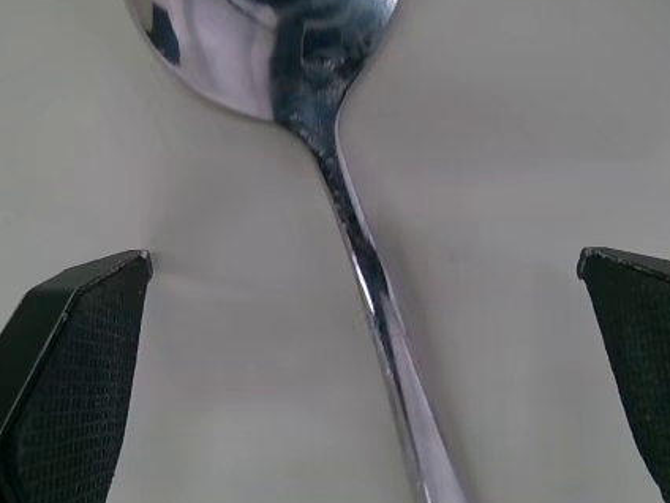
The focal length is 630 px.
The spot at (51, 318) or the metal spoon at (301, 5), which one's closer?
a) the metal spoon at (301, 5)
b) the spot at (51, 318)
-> b) the spot at (51, 318)
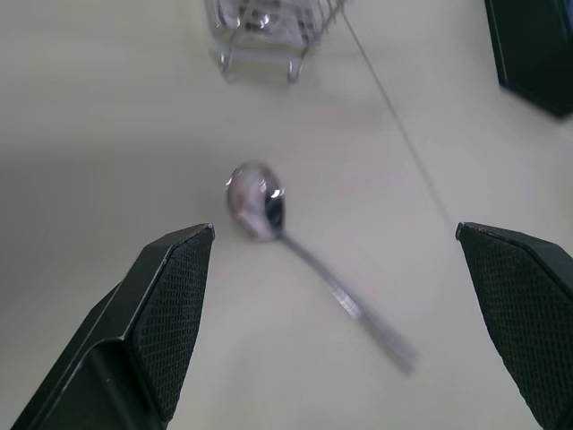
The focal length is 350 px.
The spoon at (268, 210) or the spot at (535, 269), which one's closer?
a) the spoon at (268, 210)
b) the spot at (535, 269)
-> b) the spot at (535, 269)
